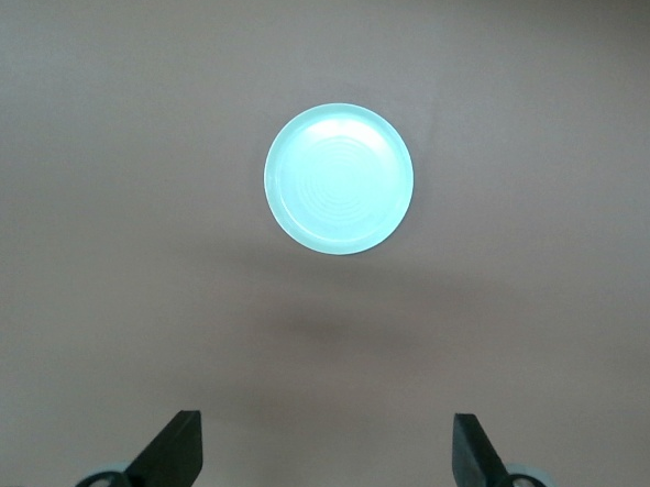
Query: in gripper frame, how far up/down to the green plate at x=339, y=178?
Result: 13.3 cm up.
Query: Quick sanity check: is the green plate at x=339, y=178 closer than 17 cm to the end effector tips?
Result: No.
